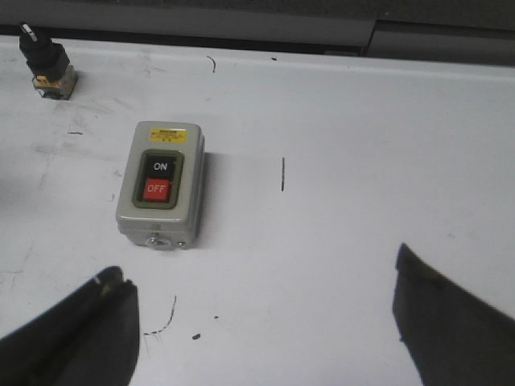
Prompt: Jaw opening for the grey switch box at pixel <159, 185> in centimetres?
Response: Width-wise, the grey switch box at pixel <159, 185> comes in at 6.2 cm.

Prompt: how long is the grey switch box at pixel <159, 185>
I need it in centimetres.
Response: The actual length of the grey switch box at pixel <159, 185> is close to 10.6 cm.

